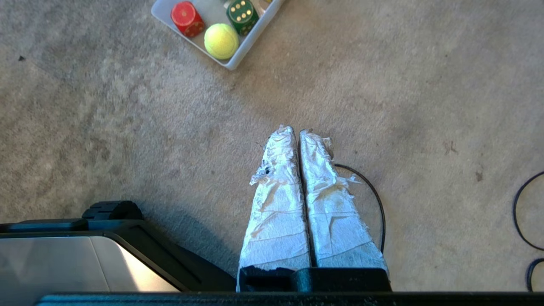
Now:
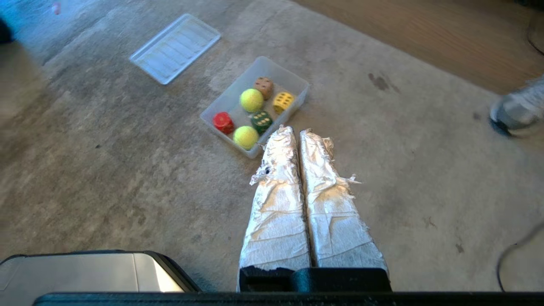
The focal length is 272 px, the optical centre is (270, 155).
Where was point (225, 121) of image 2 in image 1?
[189, 17]
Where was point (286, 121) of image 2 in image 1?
[276, 13]
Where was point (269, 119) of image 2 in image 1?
[252, 11]
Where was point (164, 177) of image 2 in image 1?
[121, 99]
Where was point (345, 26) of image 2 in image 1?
out of view
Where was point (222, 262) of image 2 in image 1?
[208, 199]
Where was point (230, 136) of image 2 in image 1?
[199, 40]
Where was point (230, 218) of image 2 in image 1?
[211, 149]
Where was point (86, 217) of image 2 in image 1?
[38, 153]
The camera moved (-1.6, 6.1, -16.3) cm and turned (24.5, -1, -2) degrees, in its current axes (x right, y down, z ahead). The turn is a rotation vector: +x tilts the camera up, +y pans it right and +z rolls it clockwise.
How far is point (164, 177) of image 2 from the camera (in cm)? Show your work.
Same point in image 1: (121, 99)
Lens distortion: small
Corrected for the turn = (121, 99) rotated by (-24.5, 1, 2) degrees = (127, 212)
Parallax in x = 127 - 164 = -37 px
Pixels from centre = 127 - 270 = -143 px
Depth = (focal length * move right - pixels from centre * move ahead) / parallax = (272 * (-1.6) - (-143) * (-16.3)) / (-37) = (-435.2 - 2330.9) / (-37) = -2766.1 / (-37) = 74.8 cm
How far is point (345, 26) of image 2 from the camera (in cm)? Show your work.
Same point in image 1: out of view, so can't triangulate
Depth by eye ≈ 93.4 cm
